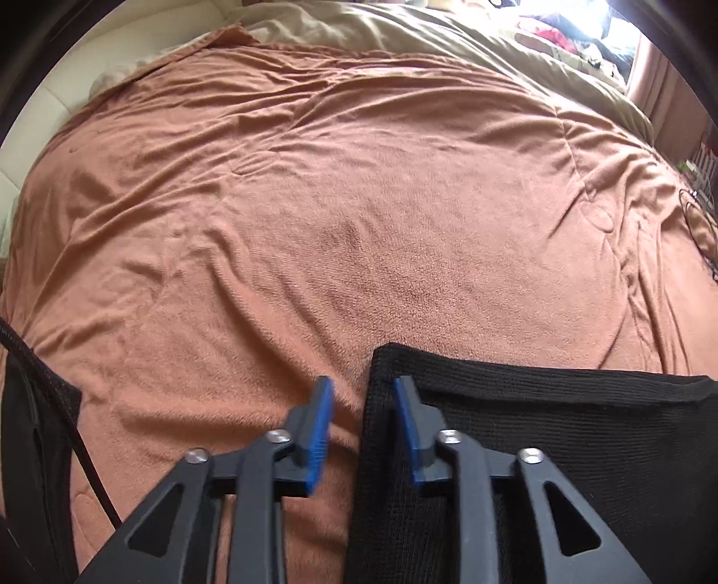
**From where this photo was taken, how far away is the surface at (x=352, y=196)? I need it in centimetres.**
I'd say 22.2 cm.

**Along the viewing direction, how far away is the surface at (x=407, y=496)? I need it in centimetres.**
10.3 cm from the camera.

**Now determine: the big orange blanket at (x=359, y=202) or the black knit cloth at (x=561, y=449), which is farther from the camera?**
The big orange blanket, by depth.

